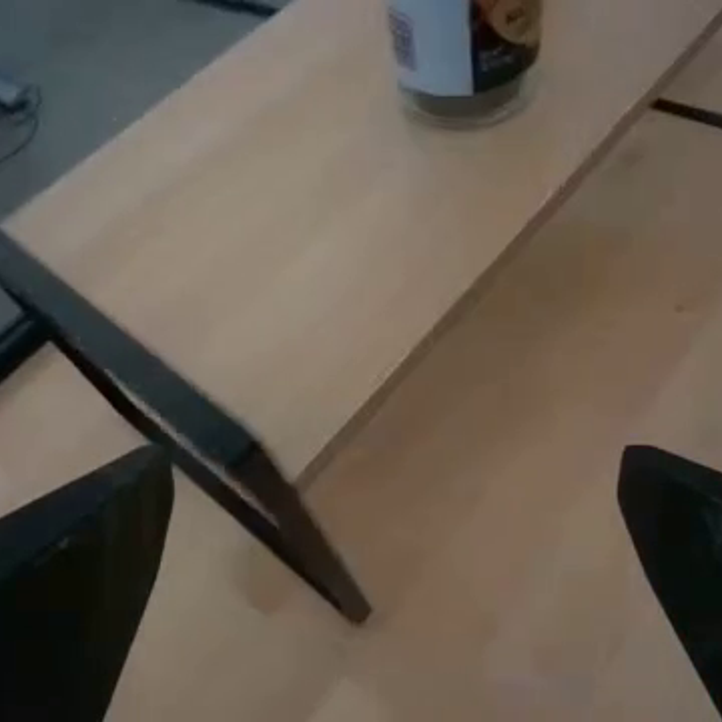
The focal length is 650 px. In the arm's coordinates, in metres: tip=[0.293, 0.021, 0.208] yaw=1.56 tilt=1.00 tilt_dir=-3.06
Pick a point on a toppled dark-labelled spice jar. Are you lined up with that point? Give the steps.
Toppled dark-labelled spice jar: pixel (468, 41)
Spot straight below the gripper: (436, 708)
Error right in the image ~ 0.033 m
Error up in the image ~ 0.183 m
Image right, in the arm's axes = (cos(yaw), sin(yaw)) = (cos(1.56), sin(1.56)) = (0.011, 1.000)
Image up, in the arm's axes = (-sin(yaw), cos(yaw)) = (-1.000, 0.011)
Move = error right * image right + error up * image up = 0.033 * (0.011, 1.000) + 0.183 * (-1.000, 0.011) = (-0.183, 0.035) m
New position = tip + move = (0.293, 0.021) + (-0.183, 0.035) = (0.110, 0.056) m
Distance to move = sqrt((-0.183)**2 + 0.035**2) = 0.186 m
Lined up (within 0.02 m)? 0.186 >= 0.02, so no
